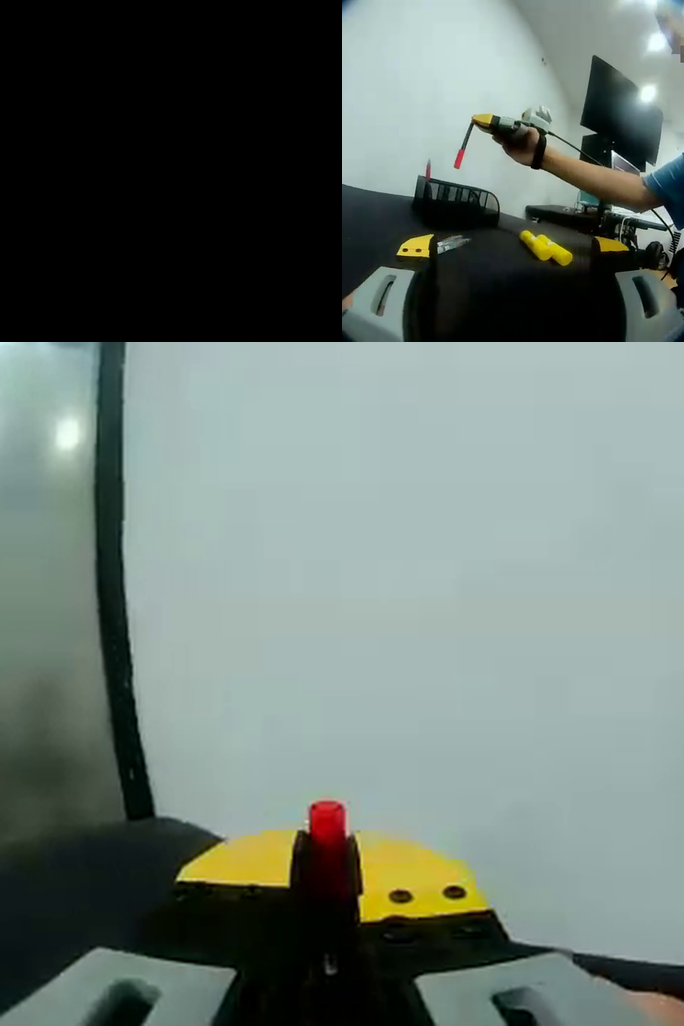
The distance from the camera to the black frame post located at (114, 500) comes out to 88.4cm.
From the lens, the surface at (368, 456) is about 47.2cm away.
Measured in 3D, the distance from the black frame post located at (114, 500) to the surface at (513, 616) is 81.4cm.
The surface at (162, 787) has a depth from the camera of 91.0cm.
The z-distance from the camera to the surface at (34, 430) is 77.5cm.
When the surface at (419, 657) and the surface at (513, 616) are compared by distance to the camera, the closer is the surface at (513, 616).
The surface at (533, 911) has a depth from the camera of 42.5cm.
